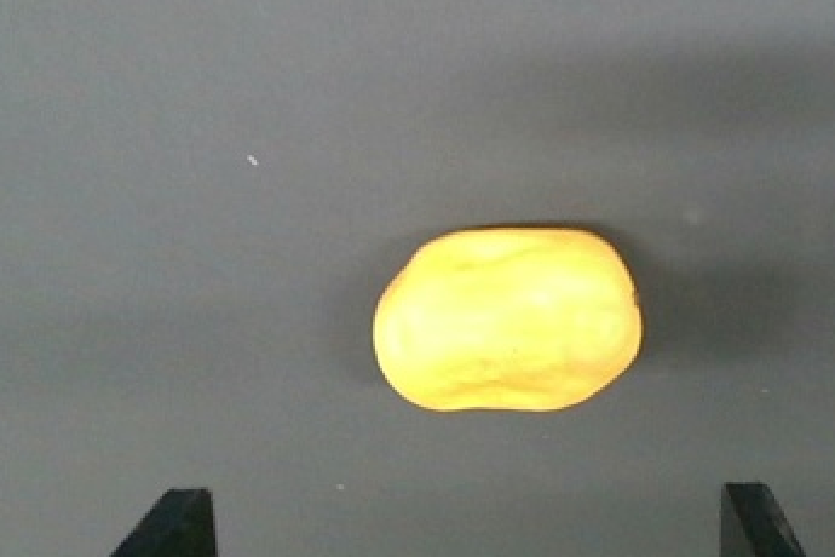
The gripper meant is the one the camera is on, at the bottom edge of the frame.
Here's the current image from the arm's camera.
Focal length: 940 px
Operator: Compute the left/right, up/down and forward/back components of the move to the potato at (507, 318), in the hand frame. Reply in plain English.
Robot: Seen from the gripper's frame, the fingertips reach the potato at (507, 318) by moving 3 millimetres right, 12 millimetres up and 139 millimetres forward.
